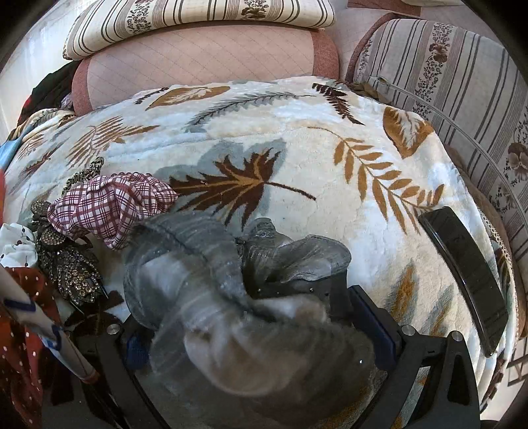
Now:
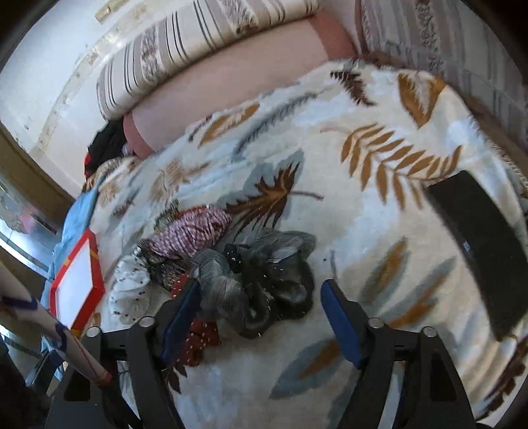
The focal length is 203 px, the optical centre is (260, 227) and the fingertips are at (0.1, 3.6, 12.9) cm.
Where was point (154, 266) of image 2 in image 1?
[47, 249]
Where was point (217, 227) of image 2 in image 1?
[160, 202]
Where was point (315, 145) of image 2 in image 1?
[302, 138]
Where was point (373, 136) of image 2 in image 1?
[363, 151]
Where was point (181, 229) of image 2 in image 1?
[103, 190]
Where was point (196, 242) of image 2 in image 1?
[125, 220]
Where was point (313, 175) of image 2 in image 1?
[300, 170]
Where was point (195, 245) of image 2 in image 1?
[122, 224]
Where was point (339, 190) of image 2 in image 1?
[335, 194]
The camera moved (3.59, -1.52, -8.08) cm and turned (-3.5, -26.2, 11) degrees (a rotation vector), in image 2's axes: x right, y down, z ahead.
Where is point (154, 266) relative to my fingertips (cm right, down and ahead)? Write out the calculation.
Match in image 1: (47, 249)
Lens distortion: too large to triangulate
Estimated depth ~ 20.4 cm
Right of the camera ~ -12.0 cm
Down from the camera ~ 4.4 cm
From the fingertips = (right, down, depth) - fingertips = (-12.0, 4.4, 20.4) - (0.1, 3.6, 12.9) = (-12.1, 0.8, 7.5) cm
Between the fingers? no
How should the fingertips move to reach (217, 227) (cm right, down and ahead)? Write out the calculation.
Match in image 1: (160, 202)
Lens distortion: too large to triangulate
Estimated depth ~ 20.6 cm
Right of the camera = (x - centre x) * depth / focal length = (217 - 260) * 20.6 / 203 = -4.4 cm
Down from the camera = (y - centre y) * depth / focal length = (227 - 227) * 20.6 / 203 = 0.0 cm
From the fingertips = (right, down, depth) - fingertips = (-4.4, 0.0, 20.6) - (0.1, 3.6, 12.9) = (-4.5, -3.6, 7.7) cm
Between the fingers? no
